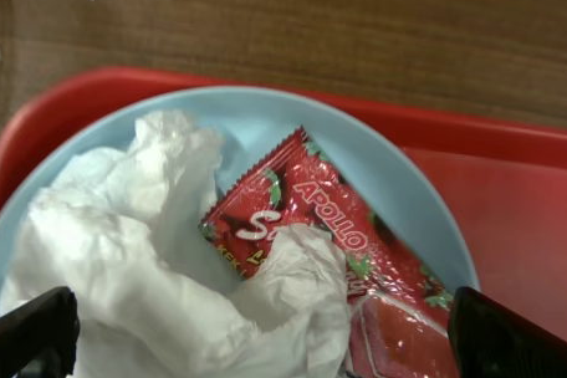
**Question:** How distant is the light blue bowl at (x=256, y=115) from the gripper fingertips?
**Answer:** 0.081 m

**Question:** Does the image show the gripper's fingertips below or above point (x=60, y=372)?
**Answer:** above

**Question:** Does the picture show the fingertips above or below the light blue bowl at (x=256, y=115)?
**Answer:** below

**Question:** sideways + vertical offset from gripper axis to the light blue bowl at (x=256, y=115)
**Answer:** 0.003 m left, 0.021 m up

